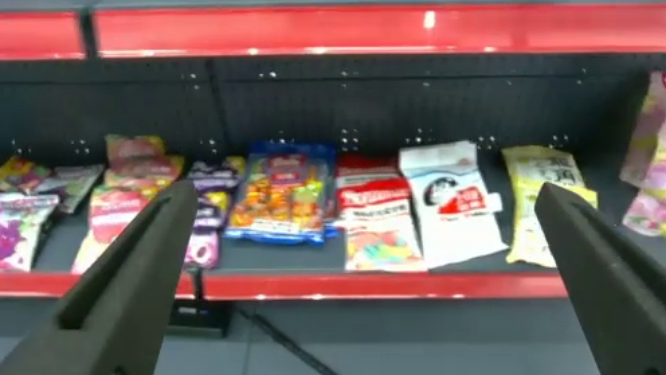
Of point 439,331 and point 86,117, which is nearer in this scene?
point 86,117

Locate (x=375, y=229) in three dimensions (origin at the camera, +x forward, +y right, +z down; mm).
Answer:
(702, 66, 68)

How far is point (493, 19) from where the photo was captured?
1.298ft

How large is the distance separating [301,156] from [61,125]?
468mm

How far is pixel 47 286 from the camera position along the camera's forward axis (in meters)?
0.70

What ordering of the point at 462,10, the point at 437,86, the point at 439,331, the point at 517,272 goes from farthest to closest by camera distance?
the point at 439,331, the point at 437,86, the point at 517,272, the point at 462,10

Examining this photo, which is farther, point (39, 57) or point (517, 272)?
point (517, 272)

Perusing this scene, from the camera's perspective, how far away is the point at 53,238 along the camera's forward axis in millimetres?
749

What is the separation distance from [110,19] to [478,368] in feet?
3.05

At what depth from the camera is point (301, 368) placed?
944 millimetres

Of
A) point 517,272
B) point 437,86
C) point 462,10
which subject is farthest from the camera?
point 437,86

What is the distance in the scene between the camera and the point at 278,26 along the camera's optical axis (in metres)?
0.40

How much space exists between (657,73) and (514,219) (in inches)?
13.15

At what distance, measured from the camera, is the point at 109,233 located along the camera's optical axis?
0.71 metres

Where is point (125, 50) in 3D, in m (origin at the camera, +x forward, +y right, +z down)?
(0.410, -0.189, -0.123)

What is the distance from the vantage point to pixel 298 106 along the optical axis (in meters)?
0.81

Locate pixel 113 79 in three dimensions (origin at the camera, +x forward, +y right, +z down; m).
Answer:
(0.792, -0.387, -0.188)

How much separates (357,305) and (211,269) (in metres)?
0.47

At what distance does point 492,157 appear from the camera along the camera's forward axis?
85.8 centimetres

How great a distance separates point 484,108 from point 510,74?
73 millimetres

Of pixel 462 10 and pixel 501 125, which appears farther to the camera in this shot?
pixel 501 125

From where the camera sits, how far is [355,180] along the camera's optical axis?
789 millimetres

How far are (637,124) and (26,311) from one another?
54.95 inches
